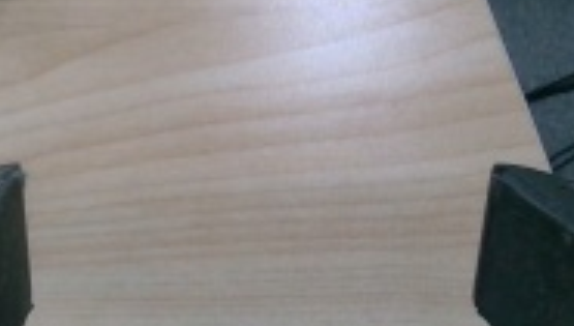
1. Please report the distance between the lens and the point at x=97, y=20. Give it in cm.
20.2cm
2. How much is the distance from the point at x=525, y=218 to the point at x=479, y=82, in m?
0.090m
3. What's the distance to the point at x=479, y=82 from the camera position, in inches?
6.9in
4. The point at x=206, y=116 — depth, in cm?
17.3cm
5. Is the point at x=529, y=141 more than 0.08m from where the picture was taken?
Yes
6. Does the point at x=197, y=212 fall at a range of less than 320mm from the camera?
Yes
